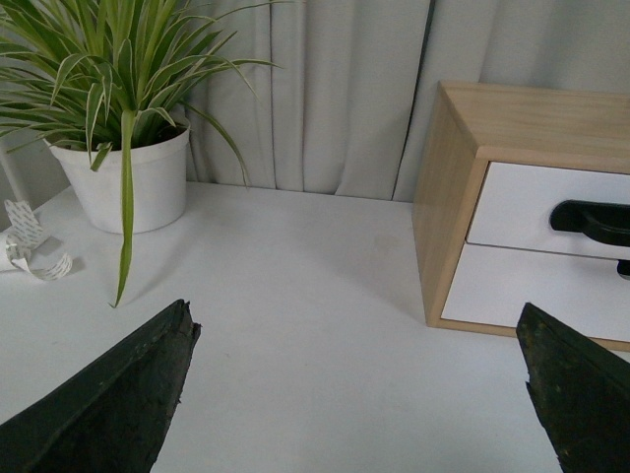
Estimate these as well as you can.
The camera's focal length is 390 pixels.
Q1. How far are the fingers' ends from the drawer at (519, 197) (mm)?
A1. 290

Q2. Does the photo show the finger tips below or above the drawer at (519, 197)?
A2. below

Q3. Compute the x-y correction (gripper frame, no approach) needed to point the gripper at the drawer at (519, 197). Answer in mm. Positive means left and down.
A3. -165, 64

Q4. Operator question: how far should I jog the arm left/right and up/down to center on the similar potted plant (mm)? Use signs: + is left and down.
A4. 213, -24

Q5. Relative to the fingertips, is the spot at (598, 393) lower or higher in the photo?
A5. lower

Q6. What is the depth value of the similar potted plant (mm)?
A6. 365

